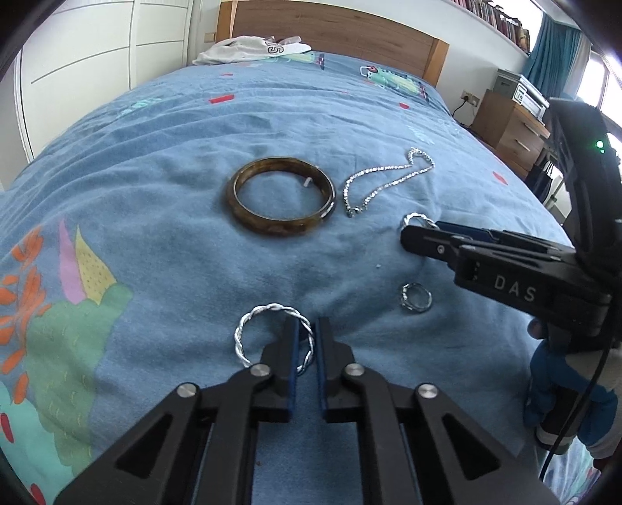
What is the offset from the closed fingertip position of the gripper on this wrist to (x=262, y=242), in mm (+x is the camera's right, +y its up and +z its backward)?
(-25, 45, -1)

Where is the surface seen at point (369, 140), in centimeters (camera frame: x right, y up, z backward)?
(7.2, 14.2, -24.7)

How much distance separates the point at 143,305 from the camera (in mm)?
96

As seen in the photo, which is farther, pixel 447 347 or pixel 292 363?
pixel 447 347

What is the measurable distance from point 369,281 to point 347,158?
0.429 feet

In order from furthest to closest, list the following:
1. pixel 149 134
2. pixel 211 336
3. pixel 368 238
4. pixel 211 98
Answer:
pixel 211 98, pixel 149 134, pixel 368 238, pixel 211 336

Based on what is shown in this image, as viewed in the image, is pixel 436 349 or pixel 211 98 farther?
pixel 211 98

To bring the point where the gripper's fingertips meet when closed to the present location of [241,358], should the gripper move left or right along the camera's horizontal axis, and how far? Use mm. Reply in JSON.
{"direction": "left", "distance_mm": 28}

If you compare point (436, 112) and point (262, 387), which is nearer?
point (262, 387)

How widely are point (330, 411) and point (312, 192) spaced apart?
0.452ft

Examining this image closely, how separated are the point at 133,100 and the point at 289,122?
0.419 meters

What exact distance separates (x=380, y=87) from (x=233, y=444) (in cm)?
111.4

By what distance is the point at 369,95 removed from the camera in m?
0.536

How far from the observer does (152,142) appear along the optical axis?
180mm

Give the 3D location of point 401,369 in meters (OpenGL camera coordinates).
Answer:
(0.045, -0.051, -0.100)

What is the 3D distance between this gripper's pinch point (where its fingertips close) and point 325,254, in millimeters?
40

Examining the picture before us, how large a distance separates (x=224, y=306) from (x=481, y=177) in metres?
0.402

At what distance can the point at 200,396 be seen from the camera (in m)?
0.063

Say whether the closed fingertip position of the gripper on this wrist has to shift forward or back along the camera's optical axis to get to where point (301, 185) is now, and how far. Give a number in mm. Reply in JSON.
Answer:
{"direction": "forward", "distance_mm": 36}

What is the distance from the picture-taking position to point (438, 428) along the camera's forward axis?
4.7 cm

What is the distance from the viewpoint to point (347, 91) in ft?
1.657

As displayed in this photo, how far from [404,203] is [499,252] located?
0.105 meters

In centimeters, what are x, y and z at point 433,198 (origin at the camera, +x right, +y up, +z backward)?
(11.6, 5.8, -19.3)

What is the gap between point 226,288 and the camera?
111 millimetres

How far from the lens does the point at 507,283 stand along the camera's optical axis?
70mm

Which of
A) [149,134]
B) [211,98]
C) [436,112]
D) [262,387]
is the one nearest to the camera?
[262,387]

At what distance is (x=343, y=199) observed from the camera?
0.548 ft
